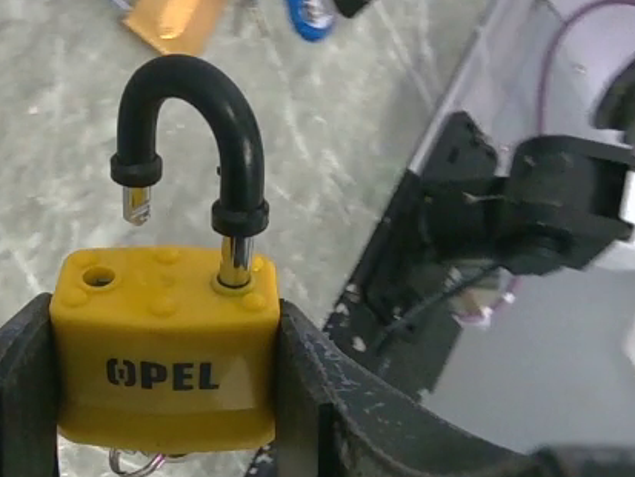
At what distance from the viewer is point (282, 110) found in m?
0.47

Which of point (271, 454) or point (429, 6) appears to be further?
point (429, 6)

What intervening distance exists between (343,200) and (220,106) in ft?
1.32

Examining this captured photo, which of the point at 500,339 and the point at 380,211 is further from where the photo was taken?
the point at 500,339

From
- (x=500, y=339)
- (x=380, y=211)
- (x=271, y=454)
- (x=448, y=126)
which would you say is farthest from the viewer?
(x=500, y=339)

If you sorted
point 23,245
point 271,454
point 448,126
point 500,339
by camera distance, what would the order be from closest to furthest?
point 23,245 → point 271,454 → point 448,126 → point 500,339

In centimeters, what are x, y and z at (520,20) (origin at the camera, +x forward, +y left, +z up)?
(67.8, -19.1, 21.0)

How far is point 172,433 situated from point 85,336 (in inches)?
1.03

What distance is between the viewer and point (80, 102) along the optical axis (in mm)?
372

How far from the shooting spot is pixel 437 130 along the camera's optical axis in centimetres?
58.4

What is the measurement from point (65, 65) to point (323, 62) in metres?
0.20

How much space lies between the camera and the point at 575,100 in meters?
0.73

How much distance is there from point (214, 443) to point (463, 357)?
48.8cm

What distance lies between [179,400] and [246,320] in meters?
0.02

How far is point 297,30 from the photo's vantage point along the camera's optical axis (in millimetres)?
486

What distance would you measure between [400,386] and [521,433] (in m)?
0.17

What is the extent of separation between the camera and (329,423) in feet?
0.28

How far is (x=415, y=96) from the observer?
573 mm

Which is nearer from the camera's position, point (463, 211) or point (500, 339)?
point (463, 211)

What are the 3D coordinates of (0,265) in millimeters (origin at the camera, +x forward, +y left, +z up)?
(337, 171, -15)

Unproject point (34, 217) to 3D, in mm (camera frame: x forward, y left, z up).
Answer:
(351, 158, 12)

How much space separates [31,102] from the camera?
0.35 m

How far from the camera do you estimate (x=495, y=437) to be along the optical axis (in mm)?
620
